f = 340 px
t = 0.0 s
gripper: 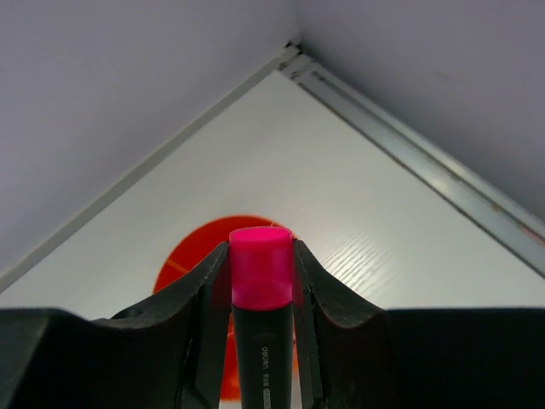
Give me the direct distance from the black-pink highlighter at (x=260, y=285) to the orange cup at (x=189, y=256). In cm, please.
They're about 18 centimeters apart.

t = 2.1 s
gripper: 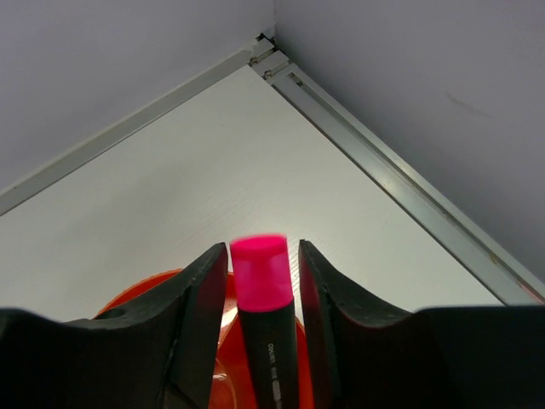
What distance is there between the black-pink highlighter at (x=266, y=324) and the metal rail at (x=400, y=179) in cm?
Somewhere around 25 centimeters.

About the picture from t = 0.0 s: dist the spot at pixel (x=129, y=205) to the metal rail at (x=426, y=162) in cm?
Somewhere around 39 centimeters.

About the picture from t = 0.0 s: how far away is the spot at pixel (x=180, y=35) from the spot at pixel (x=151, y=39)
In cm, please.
Straight line: 4 centimeters.

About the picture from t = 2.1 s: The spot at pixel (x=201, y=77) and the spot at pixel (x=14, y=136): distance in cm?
Roughly 21 centimeters.

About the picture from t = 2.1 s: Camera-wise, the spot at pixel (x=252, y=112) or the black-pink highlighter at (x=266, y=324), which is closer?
The black-pink highlighter at (x=266, y=324) is closer.

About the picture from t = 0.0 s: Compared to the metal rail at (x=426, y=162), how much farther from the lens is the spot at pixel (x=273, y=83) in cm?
Around 10 centimeters deeper.

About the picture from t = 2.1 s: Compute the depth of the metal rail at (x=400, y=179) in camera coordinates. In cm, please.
The depth is 34 centimeters.

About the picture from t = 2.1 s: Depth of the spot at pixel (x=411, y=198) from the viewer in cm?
33 centimeters or so.

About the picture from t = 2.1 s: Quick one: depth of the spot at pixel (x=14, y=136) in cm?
About 33 centimeters from the camera.

